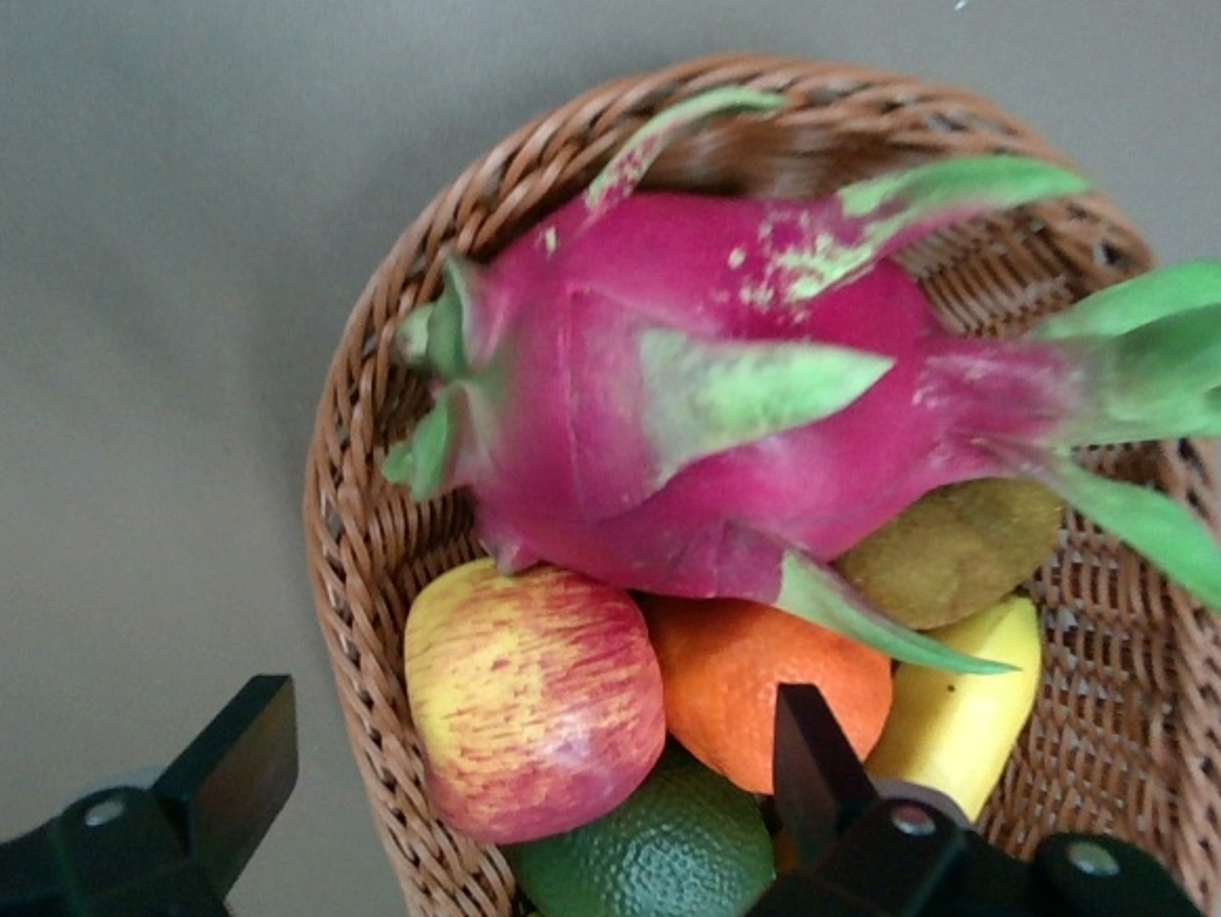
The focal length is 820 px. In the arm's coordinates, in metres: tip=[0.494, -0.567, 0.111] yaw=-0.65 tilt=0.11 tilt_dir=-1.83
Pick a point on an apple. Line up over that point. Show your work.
Apple: pixel (536, 699)
Spot straight below the gripper: (538, 680)
Error right in the picture ≈ -0.001 m
Error up in the picture ≈ -0.004 m
Picture right, in the arm's axes = (cos(yaw), sin(yaw)) = (cos(-0.65), sin(-0.65)) = (0.796, -0.605)
Picture up, in the arm's axes = (-sin(yaw), cos(yaw)) = (0.605, 0.796)
Move = error right × picture right + error up × picture up = -0.001 × (0.796, -0.605) + (-0.004) × (0.605, 0.796) = (-0.003, -0.003) m
New position = tip + move = (0.494, -0.567) + (-0.003, -0.003) = (0.491, -0.570) m
Length of the move = √((-0.003)² + (-0.003)²) = 0.004 m
Lined up before moving (within 0.02 m)? 0.004 < 0.02, so yes
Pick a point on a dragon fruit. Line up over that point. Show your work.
Dragon fruit: pixel (708, 403)
Spot straight below the gripper: (538, 680)
Error right in the picture ≈ 0.033 m
Error up in the picture ≈ 0.066 m
Picture right, in the arm's axes = (cos(yaw), sin(yaw)) = (cos(-0.65), sin(-0.65)) = (0.796, -0.605)
Picture up, in the arm's axes = (-sin(yaw), cos(yaw)) = (0.605, 0.796)
Move = error right × picture right + error up × picture up = 0.033 × (0.796, -0.605) + 0.066 × (0.605, 0.796) = (0.066, 0.033) m
New position = tip + move = (0.494, -0.567) + (0.066, 0.033) = (0.560, -0.534) m
Length of the move = √(0.066² + 0.033²) = 0.074 m
Lined up before moving (within 0.02 m)? 0.074 ≥ 0.02, so no
